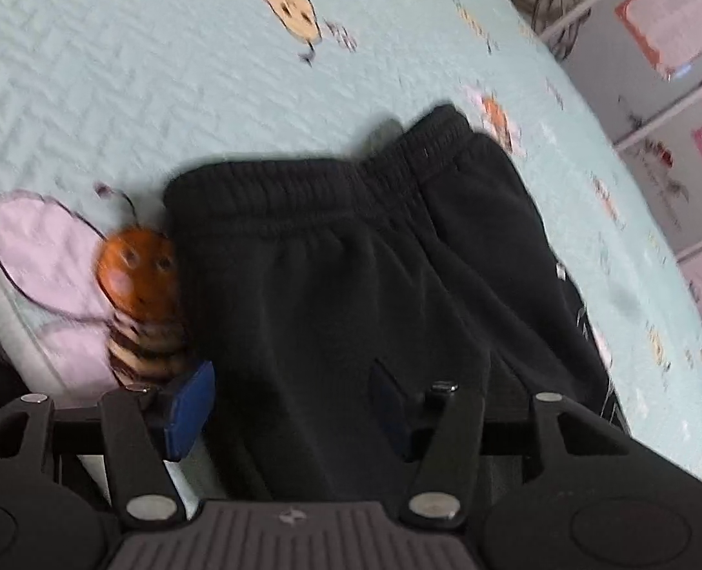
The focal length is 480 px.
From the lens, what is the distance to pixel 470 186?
0.361 m

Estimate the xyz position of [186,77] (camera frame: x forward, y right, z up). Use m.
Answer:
(0.260, -0.099, 0.127)

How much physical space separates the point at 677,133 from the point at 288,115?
7.746 ft

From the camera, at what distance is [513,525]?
0.192 feet

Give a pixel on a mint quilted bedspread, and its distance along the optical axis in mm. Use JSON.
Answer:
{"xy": [106, 71], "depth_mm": 220}

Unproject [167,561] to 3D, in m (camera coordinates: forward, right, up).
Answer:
(0.050, -0.022, -0.036)

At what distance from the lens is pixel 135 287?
191mm

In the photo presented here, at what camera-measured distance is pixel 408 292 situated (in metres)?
0.260

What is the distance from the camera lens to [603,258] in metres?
0.714

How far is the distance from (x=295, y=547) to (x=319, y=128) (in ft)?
1.026

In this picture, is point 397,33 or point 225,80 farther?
point 397,33

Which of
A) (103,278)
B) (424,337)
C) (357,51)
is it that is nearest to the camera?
(103,278)

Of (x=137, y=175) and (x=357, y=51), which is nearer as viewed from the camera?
(x=137, y=175)

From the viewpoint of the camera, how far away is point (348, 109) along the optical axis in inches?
14.48

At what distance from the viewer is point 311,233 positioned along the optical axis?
9.11 inches

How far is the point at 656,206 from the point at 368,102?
2.318 m

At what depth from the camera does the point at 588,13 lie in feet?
6.065

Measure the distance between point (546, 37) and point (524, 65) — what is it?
1.446 meters
